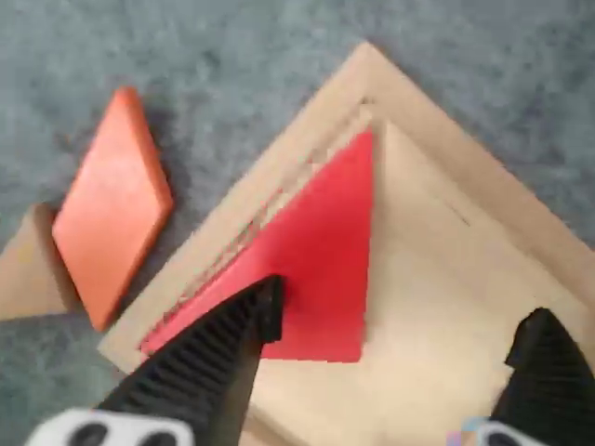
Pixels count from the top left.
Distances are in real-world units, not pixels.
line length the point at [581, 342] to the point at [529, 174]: 57 mm
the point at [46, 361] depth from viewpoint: 160 mm
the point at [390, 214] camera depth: 133 mm
